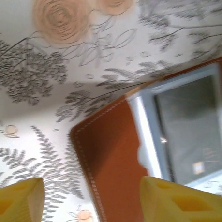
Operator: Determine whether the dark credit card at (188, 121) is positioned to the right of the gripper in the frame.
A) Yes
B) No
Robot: A)
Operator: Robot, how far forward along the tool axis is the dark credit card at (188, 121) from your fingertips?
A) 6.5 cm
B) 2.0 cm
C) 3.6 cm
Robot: A)
